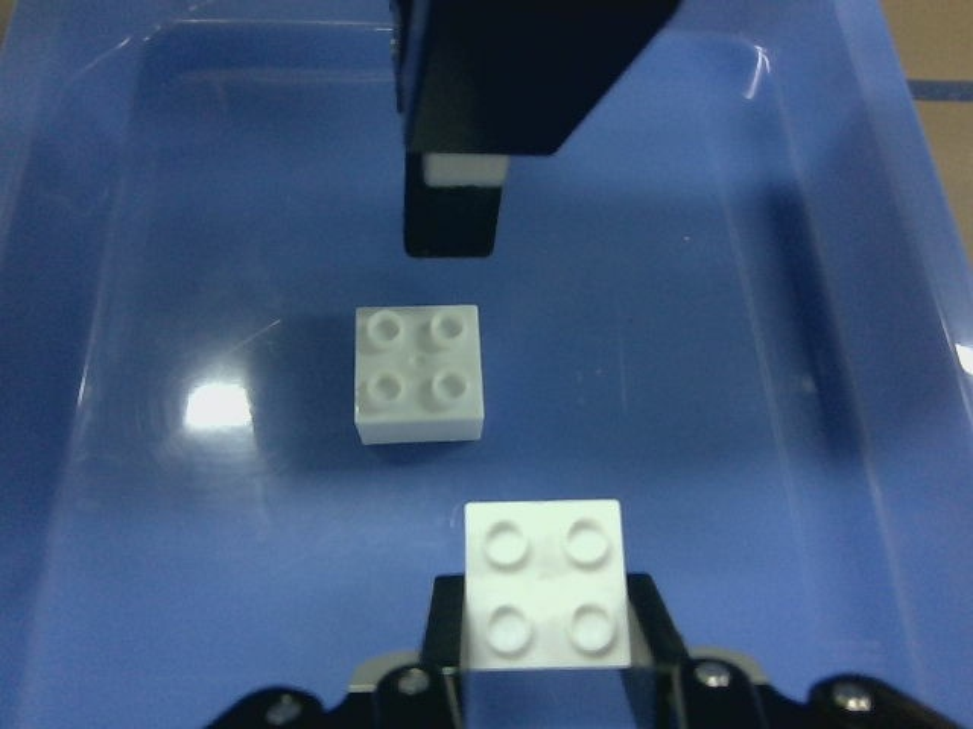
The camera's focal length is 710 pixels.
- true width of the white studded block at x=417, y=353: 0.031 m
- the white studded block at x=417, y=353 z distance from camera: 0.180 m
